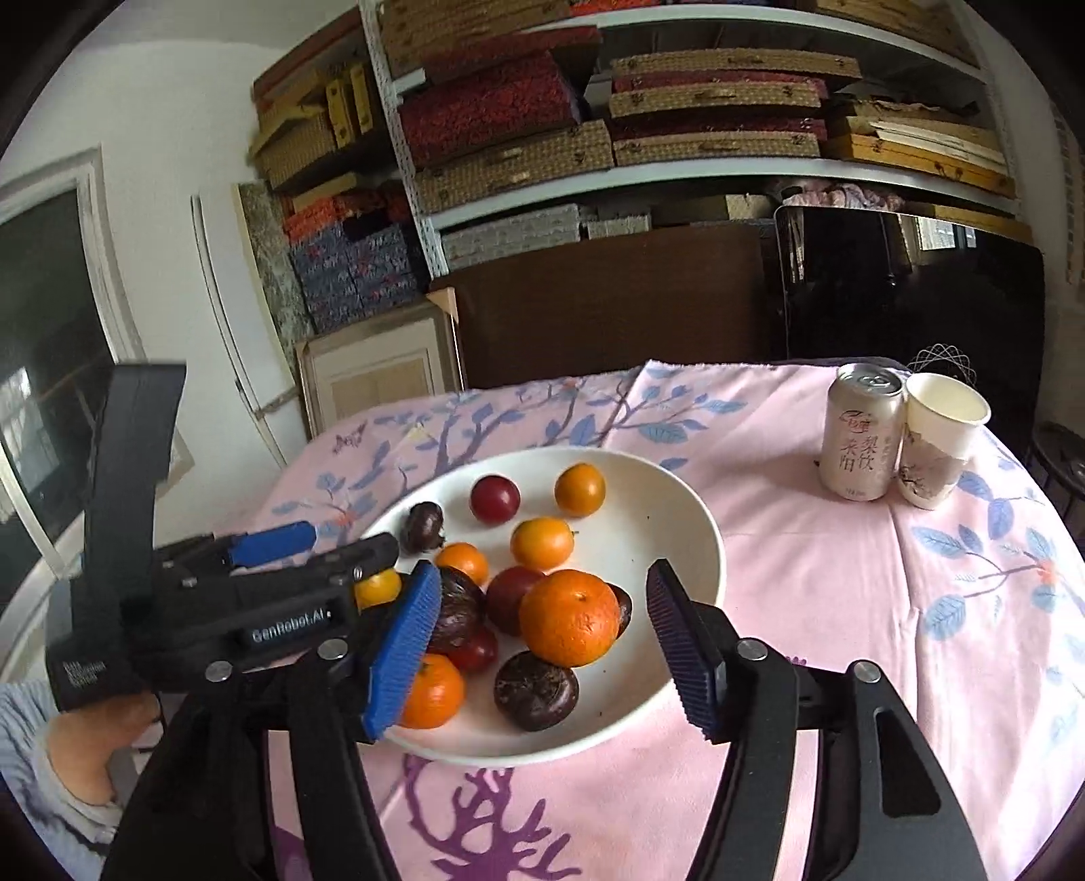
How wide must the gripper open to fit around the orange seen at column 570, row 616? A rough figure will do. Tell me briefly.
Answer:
roughly 4 centimetres
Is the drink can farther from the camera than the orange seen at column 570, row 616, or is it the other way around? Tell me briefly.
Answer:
Farther: the drink can
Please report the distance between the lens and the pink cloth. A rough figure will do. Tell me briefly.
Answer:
Roughly 19 centimetres from the viewpoint.
